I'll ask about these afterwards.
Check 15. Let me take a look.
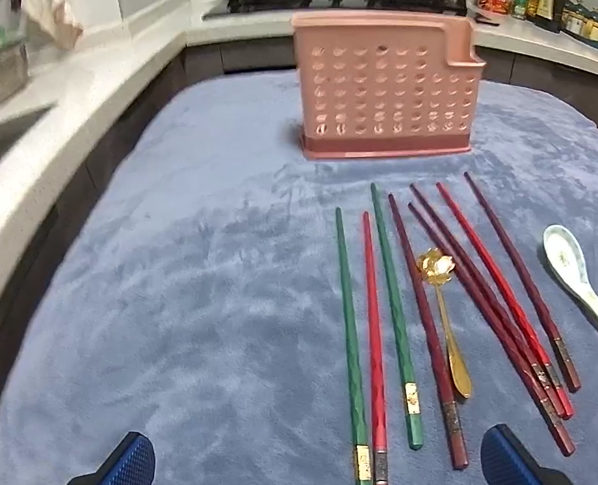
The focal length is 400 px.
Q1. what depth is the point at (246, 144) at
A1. 44.8 centimetres.

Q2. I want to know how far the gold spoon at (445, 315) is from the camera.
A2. 25.4 centimetres.

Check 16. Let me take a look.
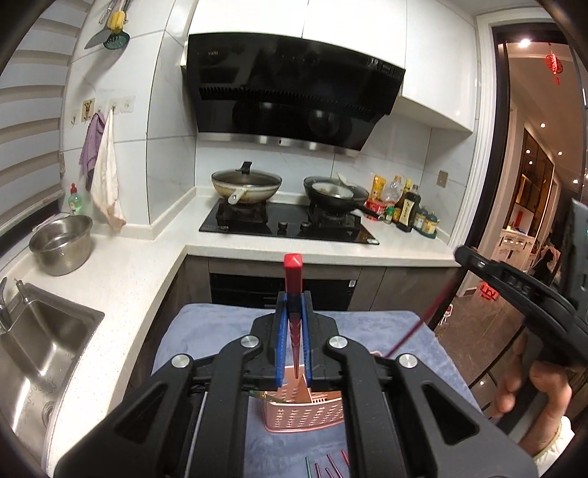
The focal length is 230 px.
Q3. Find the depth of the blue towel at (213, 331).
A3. 48.7 centimetres.

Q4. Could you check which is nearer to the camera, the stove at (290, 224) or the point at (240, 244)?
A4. The point at (240, 244).

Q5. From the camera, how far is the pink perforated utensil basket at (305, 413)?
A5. 24.6 centimetres.

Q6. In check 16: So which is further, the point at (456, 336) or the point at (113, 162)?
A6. The point at (456, 336).

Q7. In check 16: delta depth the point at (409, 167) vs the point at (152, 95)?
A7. 80.1 centimetres.

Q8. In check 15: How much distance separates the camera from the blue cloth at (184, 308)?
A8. 26.7 centimetres.

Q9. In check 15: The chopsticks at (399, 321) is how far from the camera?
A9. 25.0 centimetres.

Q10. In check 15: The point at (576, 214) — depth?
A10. 32.8 centimetres.

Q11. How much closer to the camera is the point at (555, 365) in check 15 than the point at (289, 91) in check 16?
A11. 57.2 centimetres.

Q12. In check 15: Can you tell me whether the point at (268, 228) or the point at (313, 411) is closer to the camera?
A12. The point at (313, 411).

